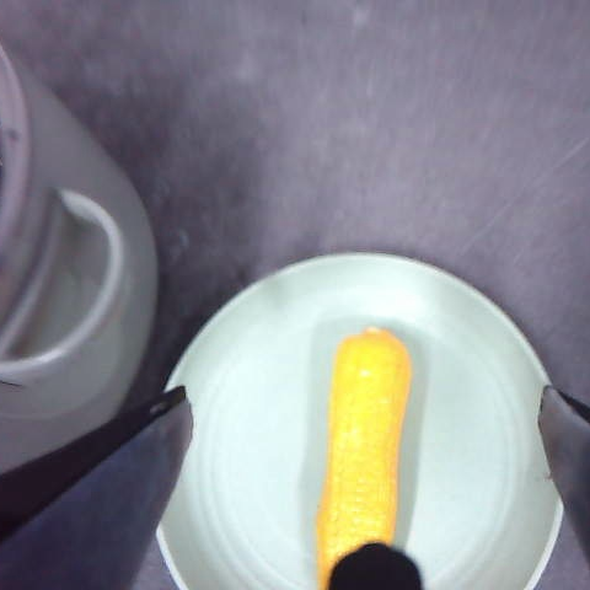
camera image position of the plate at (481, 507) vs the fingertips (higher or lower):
Lower.
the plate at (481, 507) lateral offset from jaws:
Right: 2.3 inches.
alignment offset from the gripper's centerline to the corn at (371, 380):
Right: 0.1 inches, then down: 2.4 inches.
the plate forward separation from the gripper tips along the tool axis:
4.1 inches.
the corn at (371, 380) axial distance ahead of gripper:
4.5 inches.
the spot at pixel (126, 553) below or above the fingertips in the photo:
Below.
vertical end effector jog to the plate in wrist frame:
Down: 5.0 inches.
